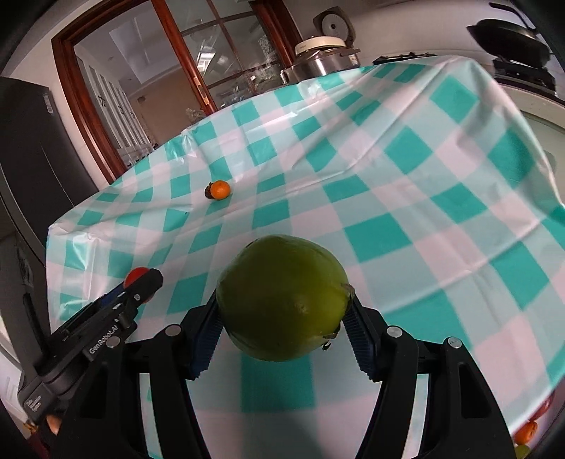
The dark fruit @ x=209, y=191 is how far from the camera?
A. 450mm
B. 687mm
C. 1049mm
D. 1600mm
A
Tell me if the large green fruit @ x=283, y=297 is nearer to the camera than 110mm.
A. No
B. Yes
B
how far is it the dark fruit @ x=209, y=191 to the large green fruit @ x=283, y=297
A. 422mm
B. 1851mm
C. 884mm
A
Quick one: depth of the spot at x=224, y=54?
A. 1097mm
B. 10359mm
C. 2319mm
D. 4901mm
A
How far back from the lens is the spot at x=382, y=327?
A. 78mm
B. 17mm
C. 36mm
A
